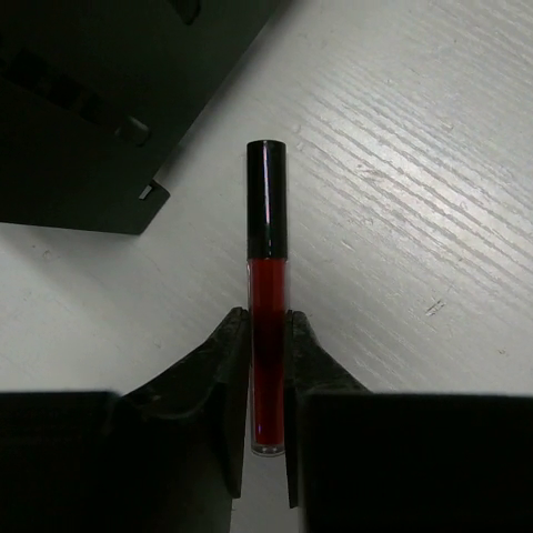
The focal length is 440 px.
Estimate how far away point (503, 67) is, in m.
0.140
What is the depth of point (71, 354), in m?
0.164
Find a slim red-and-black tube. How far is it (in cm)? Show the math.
Pixel: (267, 219)
Opposite edges: (266, 140), (270, 455)
Span in the image = √((270 − 266)² + (455 − 140)²) = 315 px
True span ≈ 10.8 cm
Depth = focal length × true span ÷ span in the image = 440 × 10.8 ÷ 315 = 15.1 cm
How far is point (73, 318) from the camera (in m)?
0.163
